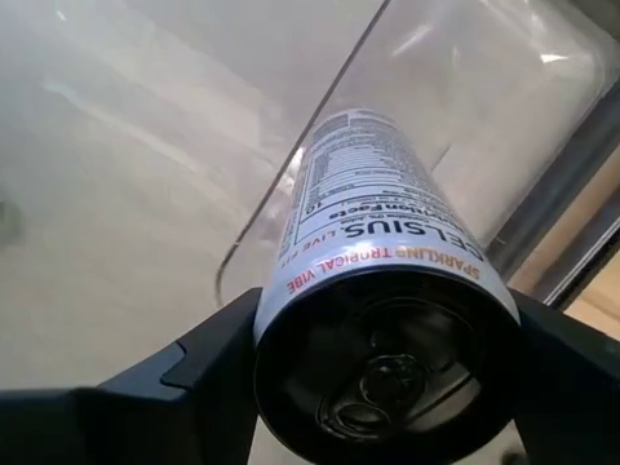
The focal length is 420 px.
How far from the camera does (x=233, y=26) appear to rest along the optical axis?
0.861 feet

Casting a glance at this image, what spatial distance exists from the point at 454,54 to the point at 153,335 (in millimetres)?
303

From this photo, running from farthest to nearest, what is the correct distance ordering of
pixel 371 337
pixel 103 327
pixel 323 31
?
pixel 103 327 > pixel 323 31 > pixel 371 337

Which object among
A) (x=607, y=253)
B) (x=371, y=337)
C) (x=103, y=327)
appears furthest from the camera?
(x=103, y=327)

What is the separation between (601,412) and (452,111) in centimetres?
25.0

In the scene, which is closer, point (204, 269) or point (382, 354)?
point (382, 354)

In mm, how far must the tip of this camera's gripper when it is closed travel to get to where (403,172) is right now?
39

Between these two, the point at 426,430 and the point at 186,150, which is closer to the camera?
the point at 426,430

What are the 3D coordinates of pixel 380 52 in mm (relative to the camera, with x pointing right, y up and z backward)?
(46, 116, -266)

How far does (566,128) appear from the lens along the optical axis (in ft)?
0.918

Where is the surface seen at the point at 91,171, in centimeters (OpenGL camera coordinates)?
(-14.8, 4.2, -29.5)

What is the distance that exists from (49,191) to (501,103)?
12.46 inches

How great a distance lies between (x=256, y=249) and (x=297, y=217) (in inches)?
8.24

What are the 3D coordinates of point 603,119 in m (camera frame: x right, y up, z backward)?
(0.200, 0.077, -0.268)

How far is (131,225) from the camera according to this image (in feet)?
1.011

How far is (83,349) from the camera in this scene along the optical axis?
0.345 meters

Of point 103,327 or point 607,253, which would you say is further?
point 103,327

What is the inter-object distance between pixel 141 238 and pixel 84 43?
0.427 feet

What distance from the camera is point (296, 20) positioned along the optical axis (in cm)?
26.0

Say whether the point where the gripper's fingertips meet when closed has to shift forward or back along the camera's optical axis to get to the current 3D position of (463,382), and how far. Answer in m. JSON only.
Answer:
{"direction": "back", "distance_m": 0.025}

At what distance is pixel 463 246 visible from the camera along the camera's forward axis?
0.084m

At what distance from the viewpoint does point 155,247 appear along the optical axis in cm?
31.4

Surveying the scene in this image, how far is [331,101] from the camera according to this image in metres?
0.277

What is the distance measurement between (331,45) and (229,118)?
0.081 metres

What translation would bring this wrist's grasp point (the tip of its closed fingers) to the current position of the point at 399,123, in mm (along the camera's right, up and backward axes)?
(43, 93, -173)

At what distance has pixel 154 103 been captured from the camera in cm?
27.9

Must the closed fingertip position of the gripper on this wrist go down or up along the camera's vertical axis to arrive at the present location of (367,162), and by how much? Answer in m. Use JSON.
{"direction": "up", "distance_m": 0.040}
